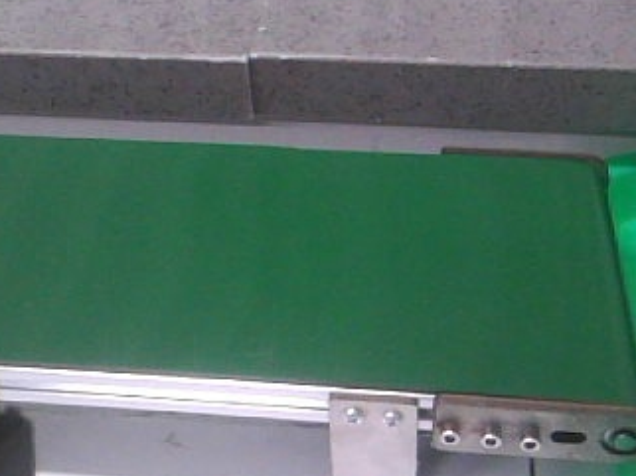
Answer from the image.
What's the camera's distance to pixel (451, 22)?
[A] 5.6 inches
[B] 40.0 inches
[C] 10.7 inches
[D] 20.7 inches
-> [D] 20.7 inches
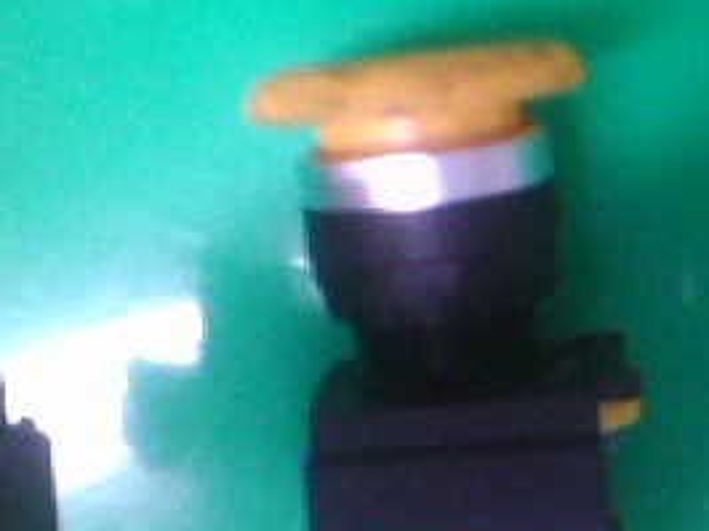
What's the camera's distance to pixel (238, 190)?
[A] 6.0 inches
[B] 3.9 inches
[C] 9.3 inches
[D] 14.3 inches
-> [A] 6.0 inches
